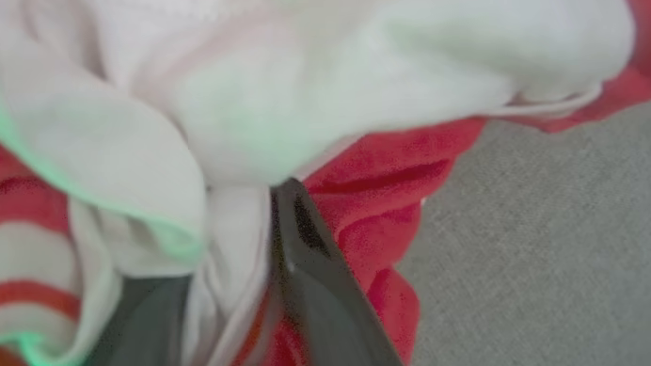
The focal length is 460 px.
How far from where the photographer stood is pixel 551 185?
0.143m

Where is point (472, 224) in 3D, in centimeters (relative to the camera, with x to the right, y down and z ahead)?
(3.8, 1.0, 13.3)

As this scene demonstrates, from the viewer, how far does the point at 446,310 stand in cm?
13.4

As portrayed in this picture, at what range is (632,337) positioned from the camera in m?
0.174

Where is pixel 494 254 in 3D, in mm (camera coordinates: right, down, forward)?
(45, 19, 137)

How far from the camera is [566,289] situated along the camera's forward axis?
0.152 metres

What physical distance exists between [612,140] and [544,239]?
0.132 feet

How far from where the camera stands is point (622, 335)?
0.559ft

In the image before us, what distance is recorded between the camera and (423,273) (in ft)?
0.426

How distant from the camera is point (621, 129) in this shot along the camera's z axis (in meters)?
0.156

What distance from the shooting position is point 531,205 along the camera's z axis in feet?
0.460

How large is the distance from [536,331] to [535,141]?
5.4cm

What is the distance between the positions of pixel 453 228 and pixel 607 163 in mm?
59

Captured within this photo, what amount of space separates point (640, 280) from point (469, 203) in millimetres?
79

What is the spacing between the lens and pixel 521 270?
14.2cm

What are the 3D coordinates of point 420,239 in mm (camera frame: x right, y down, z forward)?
(24, 14, 128)
